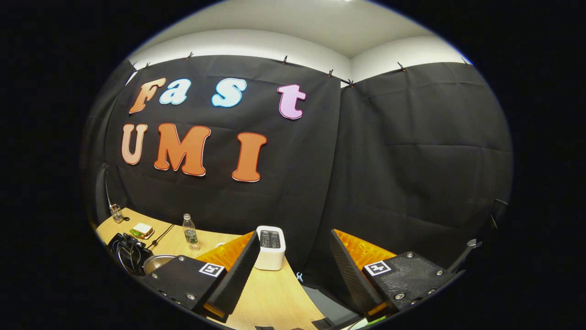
The camera sees the spot at x=199, y=85 at a depth of 59.0 cm.
The spot at x=250, y=84 has a depth from the camera of 69.2 cm.
The z-distance from the camera to the spot at x=280, y=127 is 80.8 cm.
The spot at x=179, y=147 lies at roughly 65.3 cm from the camera.
The spot at x=265, y=89 lies at roughly 72.4 cm from the camera.
The z-distance from the camera to the spot at x=324, y=88 is 82.3 cm.
Relative to the camera, the spot at x=331, y=97 sits at a depth of 83.2 cm.
The segment joining the spot at x=324, y=88 and the spot at x=280, y=127 has a length of 46.1 cm.
